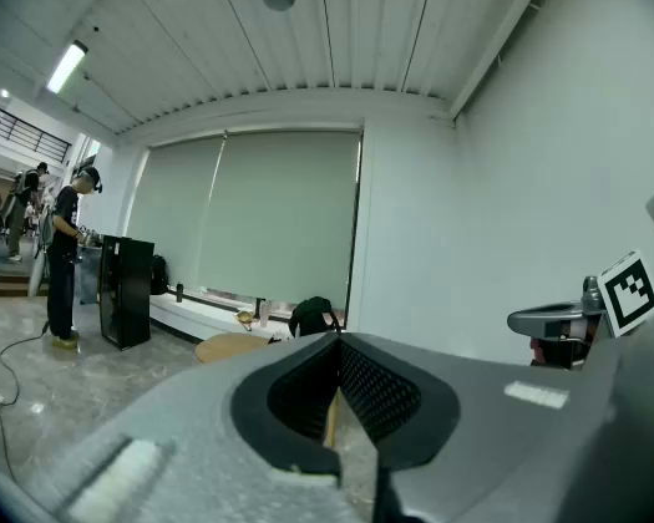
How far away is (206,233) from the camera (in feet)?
6.46

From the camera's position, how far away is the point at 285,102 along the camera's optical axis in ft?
5.20

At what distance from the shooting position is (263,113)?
1712 mm

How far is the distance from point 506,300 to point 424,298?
652 mm

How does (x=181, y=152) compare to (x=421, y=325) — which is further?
(x=181, y=152)

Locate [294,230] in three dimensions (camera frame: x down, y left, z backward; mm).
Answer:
(-304, 326, -1854)

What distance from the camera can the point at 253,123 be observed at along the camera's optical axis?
179.3 centimetres

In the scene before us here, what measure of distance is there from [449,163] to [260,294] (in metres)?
2.30

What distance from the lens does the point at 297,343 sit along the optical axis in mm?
104

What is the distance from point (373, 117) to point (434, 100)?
0.73 meters

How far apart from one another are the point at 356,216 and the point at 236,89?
2034 mm

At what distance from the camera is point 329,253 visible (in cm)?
182.0

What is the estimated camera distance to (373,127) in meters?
1.56

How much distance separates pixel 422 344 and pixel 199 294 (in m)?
2.52

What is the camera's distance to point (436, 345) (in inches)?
58.77

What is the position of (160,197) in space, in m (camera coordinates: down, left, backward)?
(-0.849, 2.374, -2.079)

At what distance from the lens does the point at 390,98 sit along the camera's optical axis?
1458 mm

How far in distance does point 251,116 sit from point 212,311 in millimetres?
2259

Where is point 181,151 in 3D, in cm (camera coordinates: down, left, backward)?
(-152.8, 211.9, -205.6)

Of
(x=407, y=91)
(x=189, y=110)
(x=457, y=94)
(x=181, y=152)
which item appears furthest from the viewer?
(x=181, y=152)

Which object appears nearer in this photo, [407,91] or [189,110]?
[407,91]

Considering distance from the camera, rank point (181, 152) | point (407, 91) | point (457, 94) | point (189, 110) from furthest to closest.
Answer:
point (181, 152)
point (189, 110)
point (407, 91)
point (457, 94)

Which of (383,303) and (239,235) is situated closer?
(383,303)
